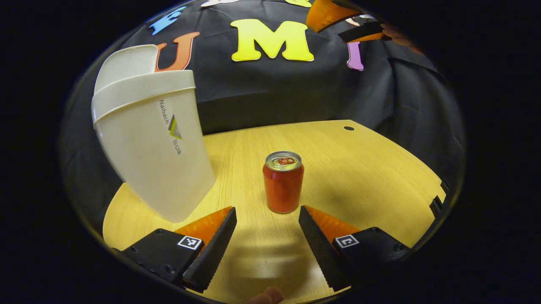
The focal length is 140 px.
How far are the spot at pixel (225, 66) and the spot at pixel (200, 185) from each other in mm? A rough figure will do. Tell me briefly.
Close to 485 mm.

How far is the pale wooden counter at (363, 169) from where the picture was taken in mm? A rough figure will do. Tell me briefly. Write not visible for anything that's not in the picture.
321 mm from the camera.

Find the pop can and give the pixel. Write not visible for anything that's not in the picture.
(283, 181)

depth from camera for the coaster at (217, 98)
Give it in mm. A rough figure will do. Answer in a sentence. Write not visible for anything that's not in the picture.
not visible

